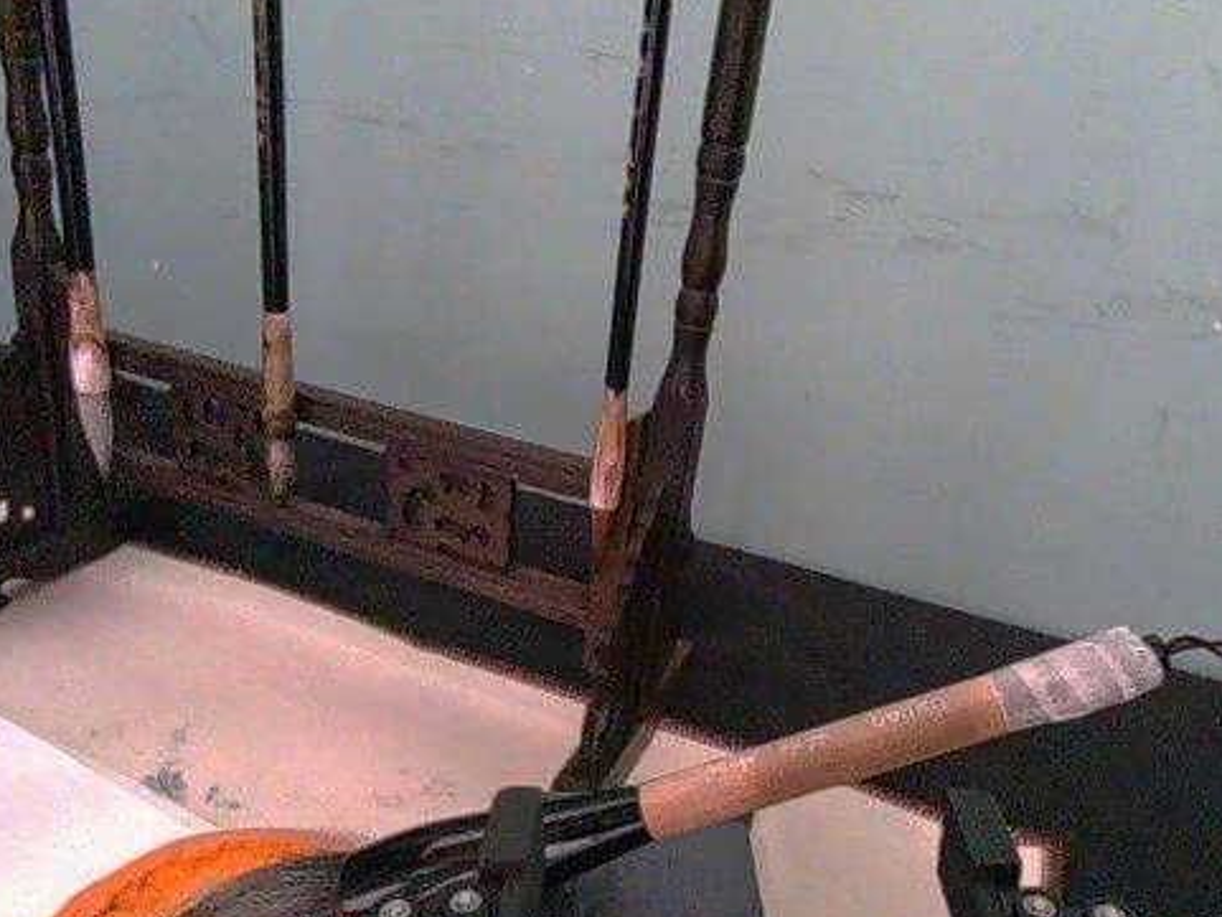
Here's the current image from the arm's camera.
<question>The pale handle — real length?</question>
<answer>~11.4 centimetres.</answer>
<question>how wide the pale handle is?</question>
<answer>~1.3 centimetres.</answer>
